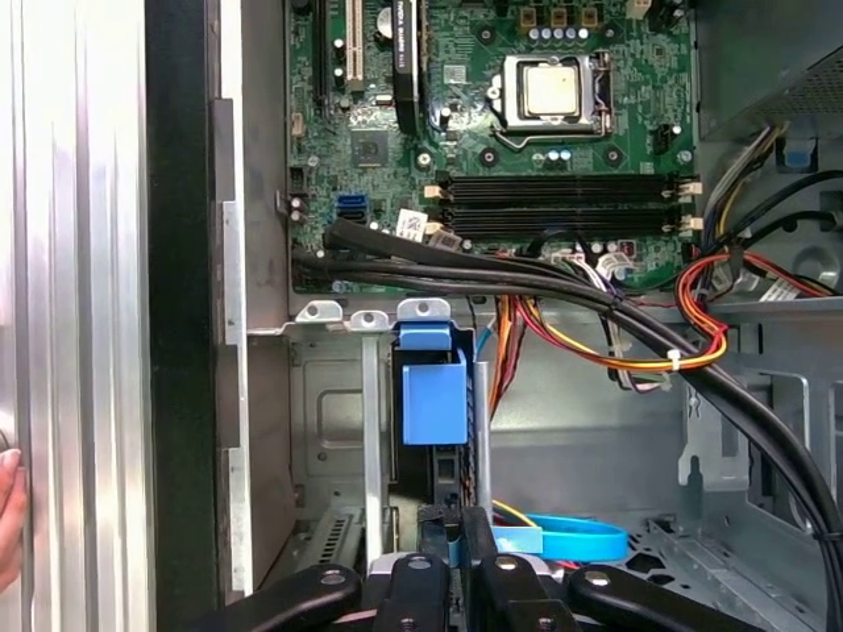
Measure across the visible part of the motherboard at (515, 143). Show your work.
Physical span: about 24.4 cm
Endpoints: (290, 143), (693, 143)
Apparent span = 693 - 290 = 403 px
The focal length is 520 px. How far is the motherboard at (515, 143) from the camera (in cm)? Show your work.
Depth = focal length * physical span / apparent span = 520 * 24.4 / 403 = 31.5 cm
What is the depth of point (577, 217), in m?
0.30
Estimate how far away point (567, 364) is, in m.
0.33
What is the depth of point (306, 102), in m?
0.31
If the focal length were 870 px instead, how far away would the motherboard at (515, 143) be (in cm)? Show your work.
Depth = focal length * physical span / apparent span = 870 * 24.4 / 403 = 52.7 cm
